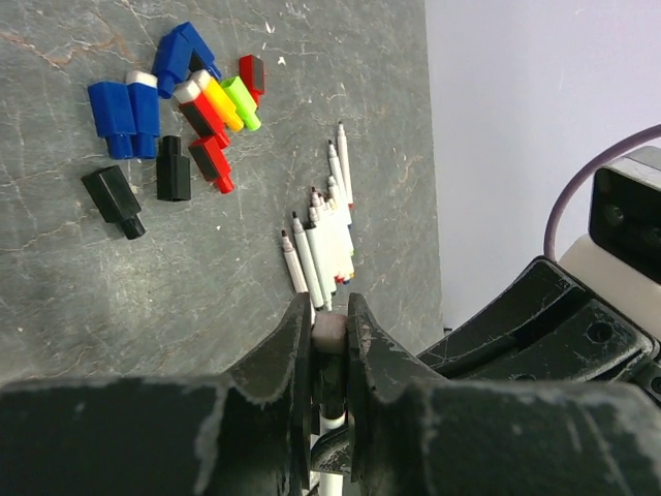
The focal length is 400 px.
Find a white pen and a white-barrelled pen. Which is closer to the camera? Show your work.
White pen: pixel (343, 152), depth ≈ 39.5 cm
White-barrelled pen: pixel (313, 233), depth ≈ 33.4 cm
Compare the depths: 33.4 < 39.5
Answer: white-barrelled pen
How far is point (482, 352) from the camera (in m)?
0.158
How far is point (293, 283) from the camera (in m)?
0.318
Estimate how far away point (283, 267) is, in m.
0.309
